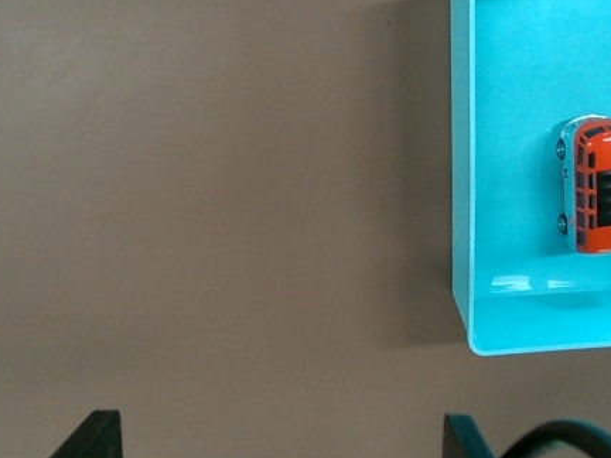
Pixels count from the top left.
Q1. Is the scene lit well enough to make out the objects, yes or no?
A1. Yes

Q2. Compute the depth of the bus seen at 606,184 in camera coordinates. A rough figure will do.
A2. 44 cm

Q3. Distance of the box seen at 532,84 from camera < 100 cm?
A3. Yep

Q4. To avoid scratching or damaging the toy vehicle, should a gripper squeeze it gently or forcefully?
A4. Gently

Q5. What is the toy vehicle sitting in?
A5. The toy vehicle is sitting in a blue box.

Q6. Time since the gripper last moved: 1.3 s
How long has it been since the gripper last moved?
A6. 1.3 seconds

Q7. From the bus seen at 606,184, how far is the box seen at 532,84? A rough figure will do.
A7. 11 cm

